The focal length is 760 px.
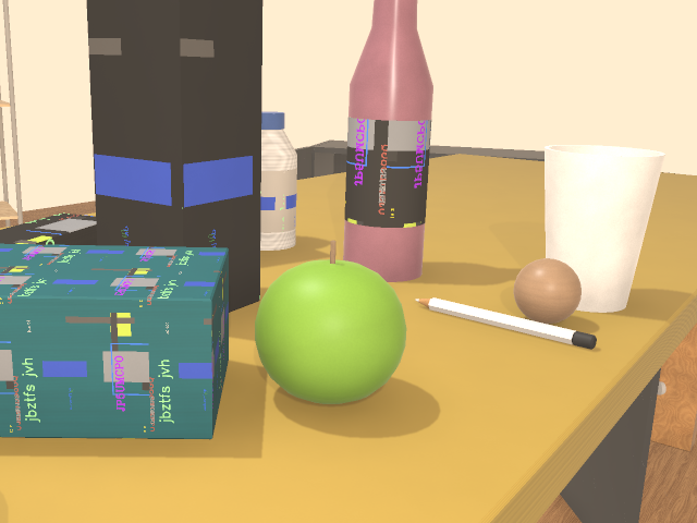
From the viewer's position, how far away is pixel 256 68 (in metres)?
0.456

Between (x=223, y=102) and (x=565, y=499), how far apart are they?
5.686 feet

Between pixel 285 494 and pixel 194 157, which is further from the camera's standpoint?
pixel 194 157

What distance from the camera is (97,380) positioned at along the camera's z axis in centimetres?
29.9

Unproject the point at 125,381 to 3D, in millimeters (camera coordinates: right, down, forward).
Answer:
(-89, 48, 300)

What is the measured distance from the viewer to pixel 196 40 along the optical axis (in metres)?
0.408

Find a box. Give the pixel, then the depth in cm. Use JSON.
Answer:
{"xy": [38, 341], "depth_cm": 29.4}

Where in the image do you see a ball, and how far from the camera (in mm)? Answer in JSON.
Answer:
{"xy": [547, 291], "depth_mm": 454}

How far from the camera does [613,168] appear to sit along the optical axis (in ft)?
1.542

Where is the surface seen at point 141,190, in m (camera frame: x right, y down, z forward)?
(-0.119, -0.041, 0.433)

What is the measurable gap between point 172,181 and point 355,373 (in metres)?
0.167

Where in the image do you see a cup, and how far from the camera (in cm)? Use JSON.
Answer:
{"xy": [599, 216], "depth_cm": 48.1}

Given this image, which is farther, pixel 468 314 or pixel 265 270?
pixel 265 270

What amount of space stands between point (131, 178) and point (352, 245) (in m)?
0.182

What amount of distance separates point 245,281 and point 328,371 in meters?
0.174

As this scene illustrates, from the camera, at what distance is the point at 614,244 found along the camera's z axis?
1.597ft

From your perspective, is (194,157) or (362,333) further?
(194,157)

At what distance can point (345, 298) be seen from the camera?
12.65 inches

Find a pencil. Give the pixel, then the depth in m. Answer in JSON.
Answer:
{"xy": [511, 323], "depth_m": 0.457}

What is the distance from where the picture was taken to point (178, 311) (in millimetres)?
295

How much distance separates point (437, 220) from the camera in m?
0.792
